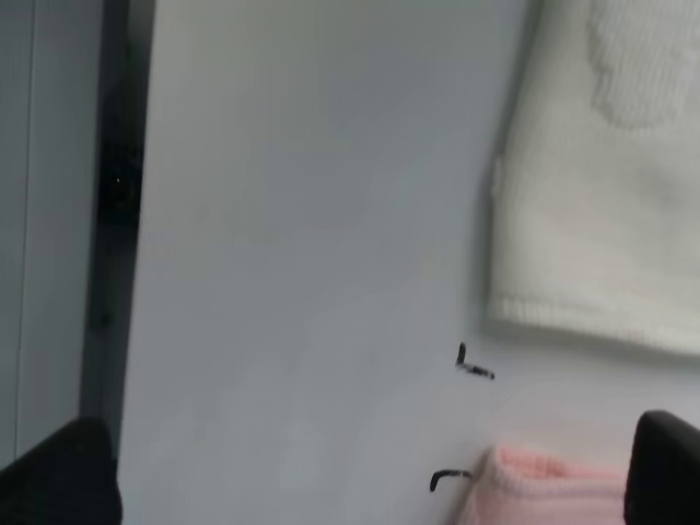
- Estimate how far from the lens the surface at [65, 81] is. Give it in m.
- roughly 0.333 m
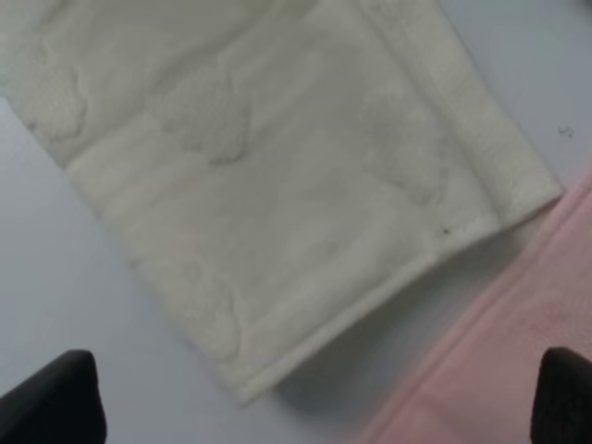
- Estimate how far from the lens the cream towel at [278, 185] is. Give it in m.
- roughly 0.193 m
